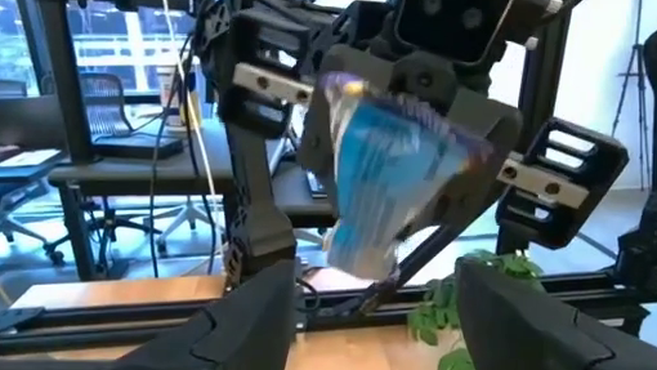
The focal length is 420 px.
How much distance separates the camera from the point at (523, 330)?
About 2.8 inches from the camera.
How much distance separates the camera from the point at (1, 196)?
About 88.8 inches from the camera.
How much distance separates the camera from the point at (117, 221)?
About 91.2 inches from the camera.
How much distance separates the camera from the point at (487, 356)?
About 3.3 inches from the camera.
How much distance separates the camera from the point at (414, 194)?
About 5.3 inches from the camera.
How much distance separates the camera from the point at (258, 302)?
About 3.1 inches from the camera.
